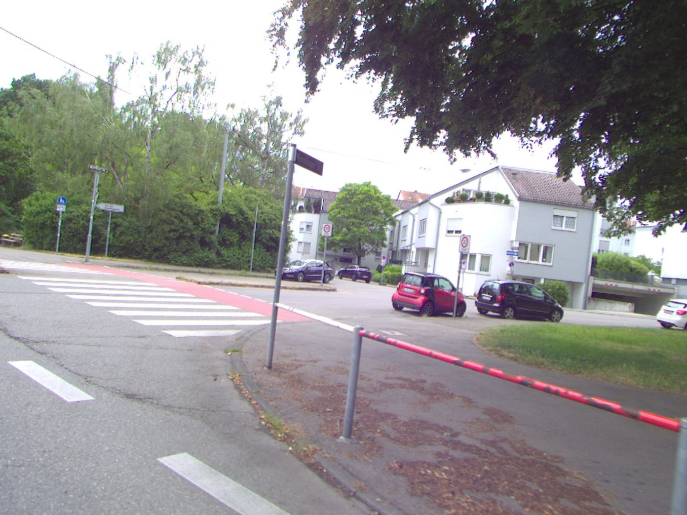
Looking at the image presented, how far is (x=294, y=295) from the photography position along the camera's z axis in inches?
766

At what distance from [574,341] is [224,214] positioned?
24083 mm

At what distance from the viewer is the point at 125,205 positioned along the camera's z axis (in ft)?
98.9

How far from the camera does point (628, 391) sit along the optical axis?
7378 mm

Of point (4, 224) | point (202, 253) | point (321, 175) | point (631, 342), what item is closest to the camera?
point (321, 175)

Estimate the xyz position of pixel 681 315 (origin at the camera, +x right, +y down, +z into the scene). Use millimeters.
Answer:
(15054, 2508, 22551)

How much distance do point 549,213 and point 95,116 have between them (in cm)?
3160

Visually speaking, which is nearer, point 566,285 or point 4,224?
point 566,285

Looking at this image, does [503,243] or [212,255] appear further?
[503,243]

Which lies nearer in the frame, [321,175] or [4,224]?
[321,175]

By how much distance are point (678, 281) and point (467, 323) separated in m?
34.0

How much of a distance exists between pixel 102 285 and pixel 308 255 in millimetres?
54449

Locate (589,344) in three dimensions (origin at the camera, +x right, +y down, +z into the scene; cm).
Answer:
(590, 202, 1210)

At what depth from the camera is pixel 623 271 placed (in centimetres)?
4126

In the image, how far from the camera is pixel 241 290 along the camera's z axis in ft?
60.6

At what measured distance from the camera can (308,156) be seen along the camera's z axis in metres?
7.15

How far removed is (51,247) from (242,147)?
17638mm

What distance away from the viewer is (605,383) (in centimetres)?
787

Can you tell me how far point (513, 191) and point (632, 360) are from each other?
103 ft

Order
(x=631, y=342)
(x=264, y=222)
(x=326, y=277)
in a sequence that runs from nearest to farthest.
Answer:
1. (x=631, y=342)
2. (x=326, y=277)
3. (x=264, y=222)

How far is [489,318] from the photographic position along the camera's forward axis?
825 inches

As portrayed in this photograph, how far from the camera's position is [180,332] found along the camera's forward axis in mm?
8921

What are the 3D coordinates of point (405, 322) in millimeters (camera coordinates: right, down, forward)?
(1826, 1859, 14899)
